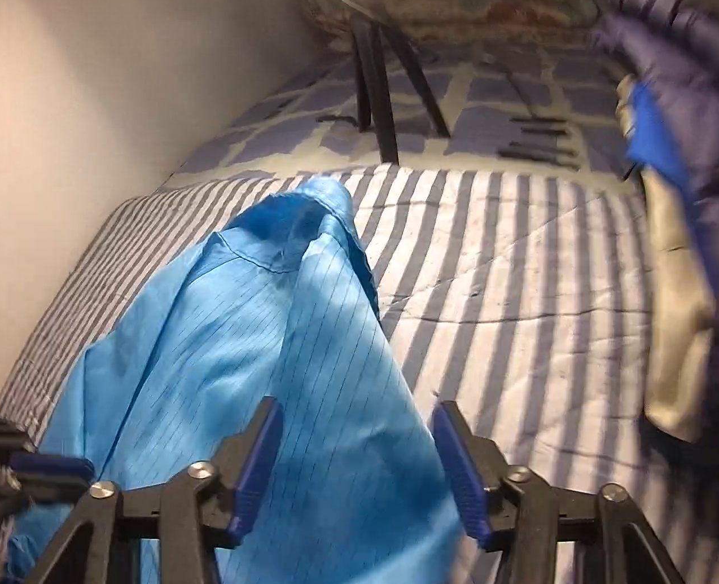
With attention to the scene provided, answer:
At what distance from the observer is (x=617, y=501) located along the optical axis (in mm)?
53

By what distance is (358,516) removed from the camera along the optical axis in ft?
0.377

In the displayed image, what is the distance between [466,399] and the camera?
0.476 feet

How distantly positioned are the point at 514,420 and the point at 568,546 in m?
0.066

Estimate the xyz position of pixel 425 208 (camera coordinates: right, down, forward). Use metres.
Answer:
(0.045, -0.057, 0.230)

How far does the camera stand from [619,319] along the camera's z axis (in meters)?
0.143

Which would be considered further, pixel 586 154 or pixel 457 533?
pixel 586 154

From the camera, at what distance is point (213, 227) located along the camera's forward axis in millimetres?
294

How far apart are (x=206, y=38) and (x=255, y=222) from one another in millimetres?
506

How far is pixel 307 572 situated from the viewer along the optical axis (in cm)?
10.6

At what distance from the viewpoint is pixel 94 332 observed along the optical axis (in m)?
0.248

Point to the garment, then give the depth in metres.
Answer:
(260,351), 0.185 metres

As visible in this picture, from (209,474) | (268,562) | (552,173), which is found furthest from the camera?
(552,173)

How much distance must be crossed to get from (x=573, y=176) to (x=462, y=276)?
6.93 inches

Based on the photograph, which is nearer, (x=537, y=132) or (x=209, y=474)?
(x=209, y=474)

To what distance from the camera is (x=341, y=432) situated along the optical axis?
0.123 m

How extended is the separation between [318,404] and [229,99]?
0.634 metres

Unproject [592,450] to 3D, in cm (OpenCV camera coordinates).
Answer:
(10.1, 6.7, 11.3)

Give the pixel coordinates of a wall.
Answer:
[68, 91]

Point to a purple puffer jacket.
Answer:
[717, 176]
